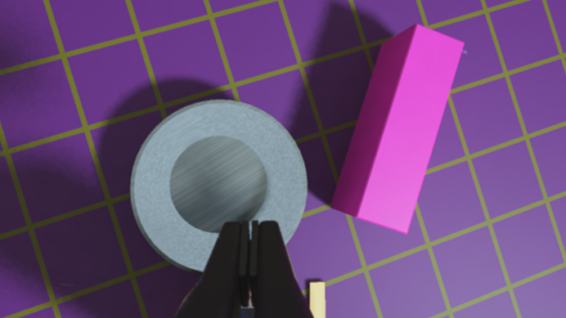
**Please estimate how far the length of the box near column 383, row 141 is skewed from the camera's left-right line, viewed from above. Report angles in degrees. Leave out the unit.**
71

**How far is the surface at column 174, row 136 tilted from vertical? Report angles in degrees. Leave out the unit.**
32

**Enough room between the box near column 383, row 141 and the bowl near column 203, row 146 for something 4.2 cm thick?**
No

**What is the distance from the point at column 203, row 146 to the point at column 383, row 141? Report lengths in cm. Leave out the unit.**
10.8

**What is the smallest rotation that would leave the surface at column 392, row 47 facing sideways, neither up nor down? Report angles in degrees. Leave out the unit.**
0

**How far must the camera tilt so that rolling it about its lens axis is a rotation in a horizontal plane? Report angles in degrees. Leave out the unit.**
10

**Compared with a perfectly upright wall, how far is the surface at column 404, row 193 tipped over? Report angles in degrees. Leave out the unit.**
90

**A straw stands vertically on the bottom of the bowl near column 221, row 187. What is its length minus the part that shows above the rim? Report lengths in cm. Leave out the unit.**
2.9

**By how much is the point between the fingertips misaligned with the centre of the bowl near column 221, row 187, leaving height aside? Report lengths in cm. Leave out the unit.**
0.8

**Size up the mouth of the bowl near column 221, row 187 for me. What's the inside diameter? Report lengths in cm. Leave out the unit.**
9.3

